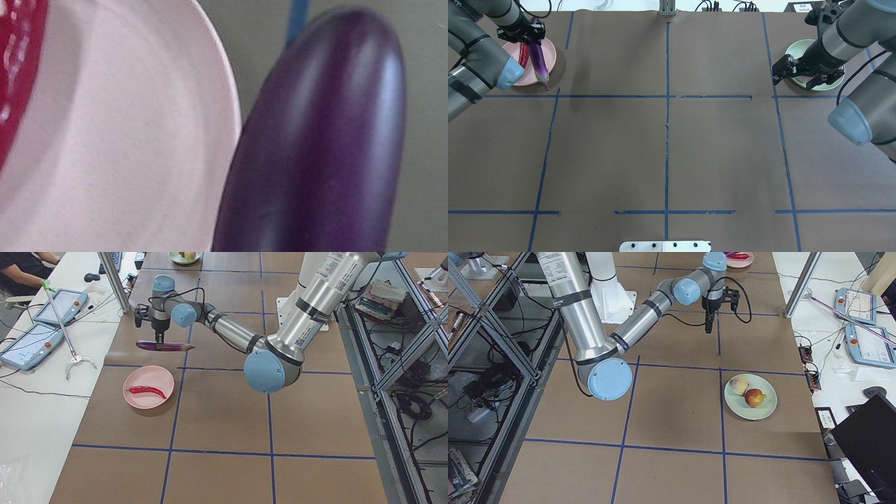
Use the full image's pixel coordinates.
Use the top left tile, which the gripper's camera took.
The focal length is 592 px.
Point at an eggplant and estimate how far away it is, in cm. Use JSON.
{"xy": [311, 196], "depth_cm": 12.2}
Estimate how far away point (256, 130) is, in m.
0.136
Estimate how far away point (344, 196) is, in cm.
12.3
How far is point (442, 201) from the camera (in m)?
0.310
